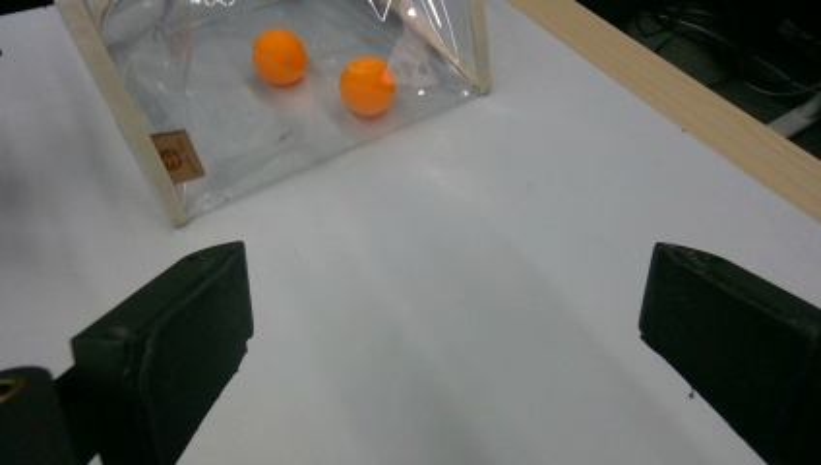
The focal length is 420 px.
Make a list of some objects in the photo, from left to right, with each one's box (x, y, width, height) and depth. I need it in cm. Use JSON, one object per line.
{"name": "clear plastic box", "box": [56, 0, 434, 225], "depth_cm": 32.8}
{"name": "orange ball", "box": [252, 29, 56, 58], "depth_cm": 31.2}
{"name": "orange ball", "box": [339, 56, 56, 60], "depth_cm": 28.4}

